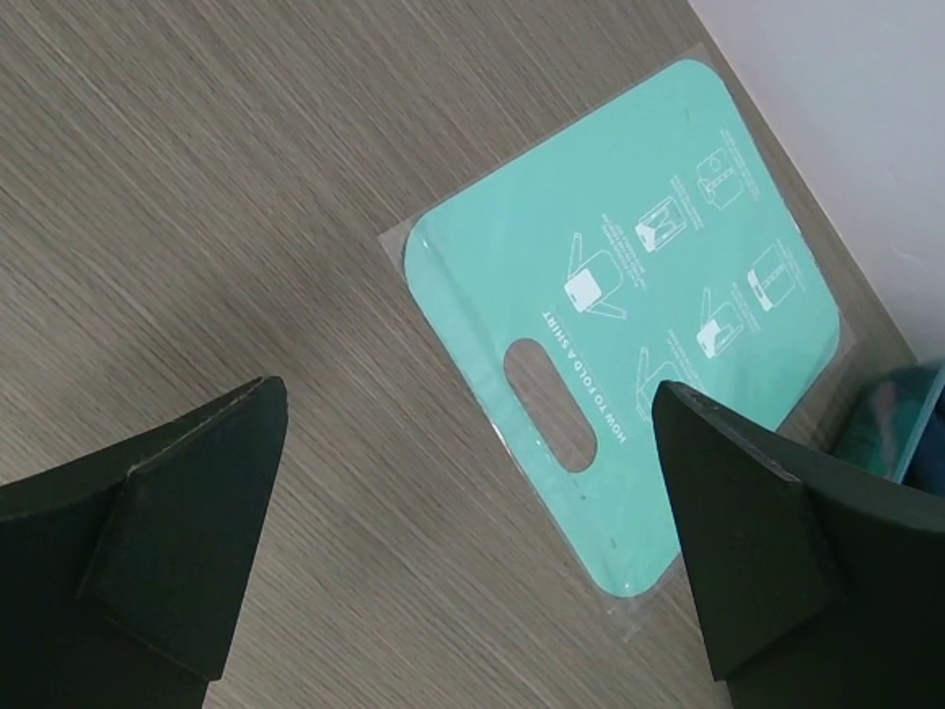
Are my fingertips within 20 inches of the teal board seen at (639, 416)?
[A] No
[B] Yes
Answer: B
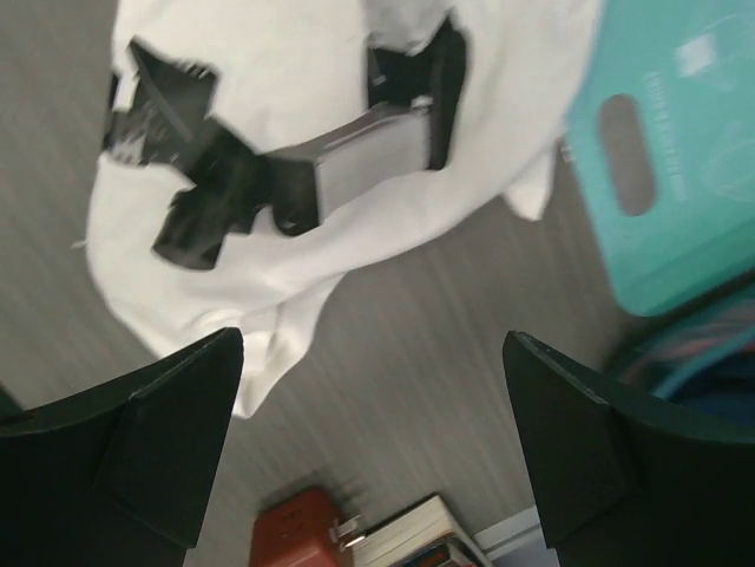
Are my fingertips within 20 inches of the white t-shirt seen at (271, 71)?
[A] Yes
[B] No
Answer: A
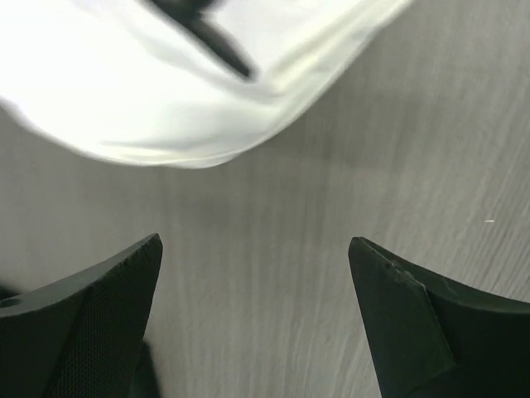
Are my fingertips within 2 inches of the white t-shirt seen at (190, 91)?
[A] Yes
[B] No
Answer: B
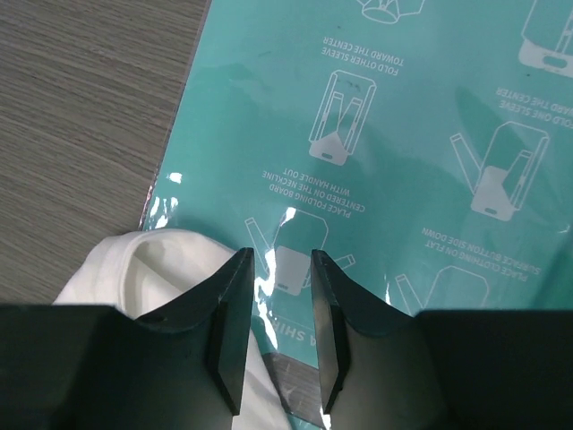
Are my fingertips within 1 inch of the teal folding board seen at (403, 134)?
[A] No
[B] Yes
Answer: A
